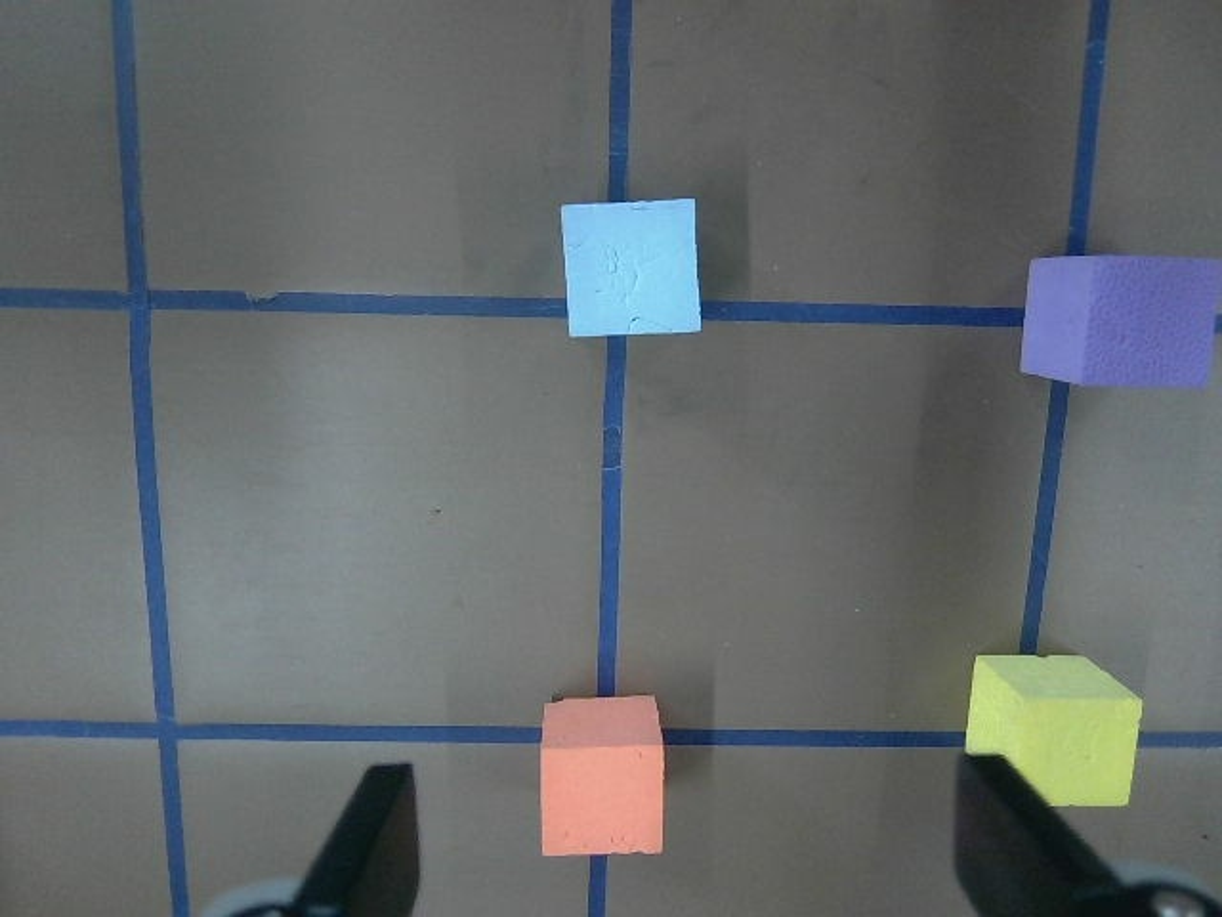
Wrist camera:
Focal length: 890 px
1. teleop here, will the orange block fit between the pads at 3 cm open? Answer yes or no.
No.
